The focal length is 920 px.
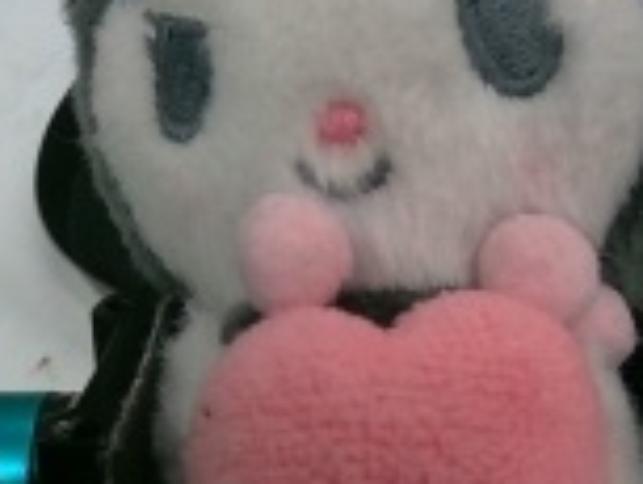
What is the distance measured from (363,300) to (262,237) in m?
0.01

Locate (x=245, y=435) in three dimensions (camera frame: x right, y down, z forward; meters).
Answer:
(-0.006, 0.014, 0.067)

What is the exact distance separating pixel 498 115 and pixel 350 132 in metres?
0.01

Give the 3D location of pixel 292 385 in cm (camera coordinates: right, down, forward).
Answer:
(-0.2, 1.1, 6.6)

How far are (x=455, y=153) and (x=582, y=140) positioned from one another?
0.034 feet

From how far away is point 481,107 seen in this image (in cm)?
7.4

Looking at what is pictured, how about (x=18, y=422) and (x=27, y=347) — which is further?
(x=27, y=347)

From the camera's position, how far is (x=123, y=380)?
0.272 ft

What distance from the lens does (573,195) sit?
7.7cm

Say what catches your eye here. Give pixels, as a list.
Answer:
- plush toy (388,313)

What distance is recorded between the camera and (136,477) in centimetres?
7.7

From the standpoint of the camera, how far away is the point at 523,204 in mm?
76

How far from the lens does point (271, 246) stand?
0.244ft

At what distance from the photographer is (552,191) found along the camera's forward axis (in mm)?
76

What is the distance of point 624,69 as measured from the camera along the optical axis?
0.07 m

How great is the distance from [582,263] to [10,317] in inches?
13.46

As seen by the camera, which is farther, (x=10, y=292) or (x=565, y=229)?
(x=10, y=292)
